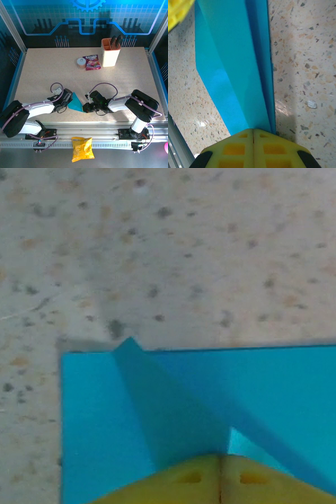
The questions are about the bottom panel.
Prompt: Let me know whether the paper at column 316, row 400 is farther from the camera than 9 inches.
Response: No.

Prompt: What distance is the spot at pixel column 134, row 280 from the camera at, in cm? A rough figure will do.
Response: Roughly 10 centimeters from the viewpoint.

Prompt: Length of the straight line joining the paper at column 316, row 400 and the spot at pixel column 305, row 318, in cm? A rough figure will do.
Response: ~2 centimeters

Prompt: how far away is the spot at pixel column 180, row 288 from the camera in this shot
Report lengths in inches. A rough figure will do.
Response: Roughly 4 inches from the viewpoint.

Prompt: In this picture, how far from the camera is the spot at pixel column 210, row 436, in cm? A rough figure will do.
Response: Its depth is about 9 centimeters.

